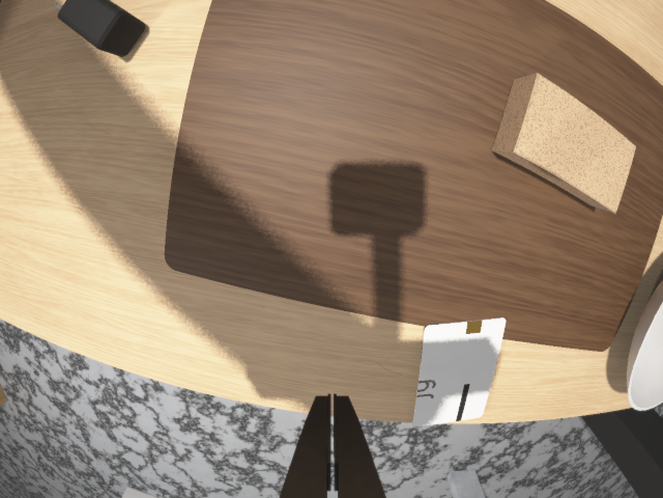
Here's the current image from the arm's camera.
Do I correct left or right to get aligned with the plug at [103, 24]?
I'd say left.
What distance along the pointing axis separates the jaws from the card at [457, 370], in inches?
3 in in the pointing direction.
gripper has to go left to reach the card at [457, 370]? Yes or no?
no
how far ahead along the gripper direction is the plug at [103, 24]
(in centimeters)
5 cm or so.
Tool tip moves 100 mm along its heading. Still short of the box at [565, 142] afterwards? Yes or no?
no
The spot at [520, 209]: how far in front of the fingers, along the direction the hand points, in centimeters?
8 cm along the approach axis.
